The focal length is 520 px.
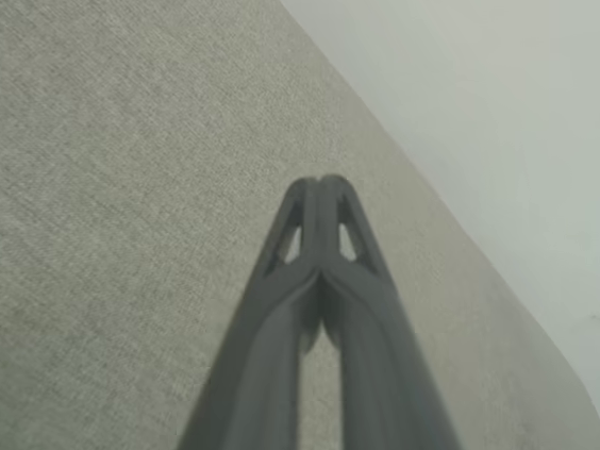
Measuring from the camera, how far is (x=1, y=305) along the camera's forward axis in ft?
0.532

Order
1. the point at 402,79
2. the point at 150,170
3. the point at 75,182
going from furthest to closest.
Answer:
1. the point at 402,79
2. the point at 150,170
3. the point at 75,182

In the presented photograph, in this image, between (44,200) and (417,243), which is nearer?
(44,200)

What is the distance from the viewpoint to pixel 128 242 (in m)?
0.200

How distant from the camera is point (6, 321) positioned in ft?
0.533

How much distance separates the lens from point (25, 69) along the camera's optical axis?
191 mm

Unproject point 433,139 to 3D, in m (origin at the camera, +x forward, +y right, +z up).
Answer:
(0.677, 0.177, 0.114)

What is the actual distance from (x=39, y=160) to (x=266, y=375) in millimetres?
149

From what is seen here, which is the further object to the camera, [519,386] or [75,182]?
[519,386]

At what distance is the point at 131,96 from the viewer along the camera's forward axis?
8.87 inches

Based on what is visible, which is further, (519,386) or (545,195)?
(545,195)

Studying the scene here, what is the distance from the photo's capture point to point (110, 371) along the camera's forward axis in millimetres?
181

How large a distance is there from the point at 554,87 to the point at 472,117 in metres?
0.103

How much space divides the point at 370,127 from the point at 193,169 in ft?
0.737

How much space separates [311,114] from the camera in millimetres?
349

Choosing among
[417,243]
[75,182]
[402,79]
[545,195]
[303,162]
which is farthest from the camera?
[545,195]

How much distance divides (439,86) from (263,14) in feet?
1.080

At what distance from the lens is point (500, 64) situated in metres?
0.584

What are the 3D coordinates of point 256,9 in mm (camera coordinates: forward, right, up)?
(355, -31, 152)

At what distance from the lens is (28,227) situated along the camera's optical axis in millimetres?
174

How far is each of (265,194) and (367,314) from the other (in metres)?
0.202

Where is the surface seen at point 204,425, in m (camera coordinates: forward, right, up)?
(0.063, -0.011, -0.022)

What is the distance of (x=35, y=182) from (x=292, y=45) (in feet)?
0.797
